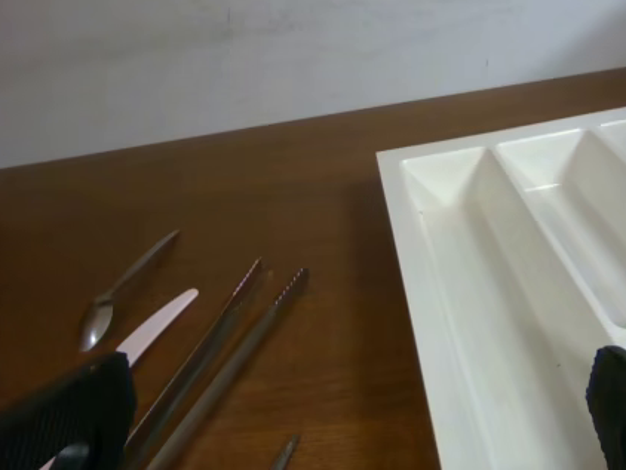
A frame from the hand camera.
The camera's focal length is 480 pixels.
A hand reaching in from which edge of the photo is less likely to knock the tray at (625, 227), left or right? Left.
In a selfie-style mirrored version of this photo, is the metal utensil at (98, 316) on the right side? Yes.
